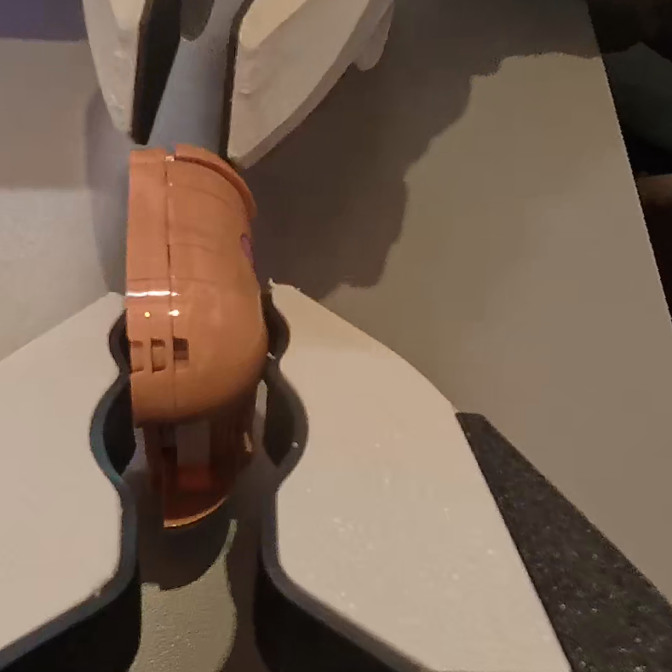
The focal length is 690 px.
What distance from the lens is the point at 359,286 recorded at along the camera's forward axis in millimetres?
206

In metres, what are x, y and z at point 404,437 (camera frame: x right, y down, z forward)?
(0.008, 0.013, 0.093)

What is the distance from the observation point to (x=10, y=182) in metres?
0.182

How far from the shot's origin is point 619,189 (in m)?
0.264

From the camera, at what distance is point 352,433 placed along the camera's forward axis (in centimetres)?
9.2

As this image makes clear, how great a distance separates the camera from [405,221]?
0.736ft

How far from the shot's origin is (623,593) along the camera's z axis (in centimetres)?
7.7

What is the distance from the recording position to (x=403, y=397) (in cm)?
10.1

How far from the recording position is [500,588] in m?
0.075

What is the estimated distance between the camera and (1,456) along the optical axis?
0.080m
